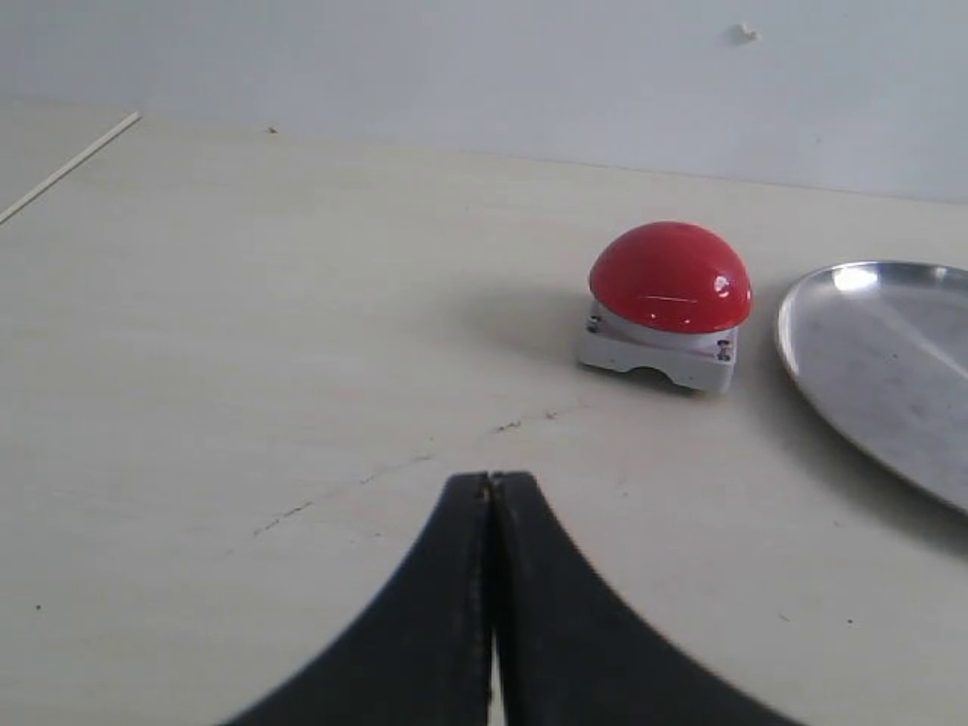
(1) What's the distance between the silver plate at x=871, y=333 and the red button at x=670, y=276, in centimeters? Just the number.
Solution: 20
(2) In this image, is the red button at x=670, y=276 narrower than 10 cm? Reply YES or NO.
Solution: YES
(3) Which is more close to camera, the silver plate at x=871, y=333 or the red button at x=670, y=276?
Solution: red button
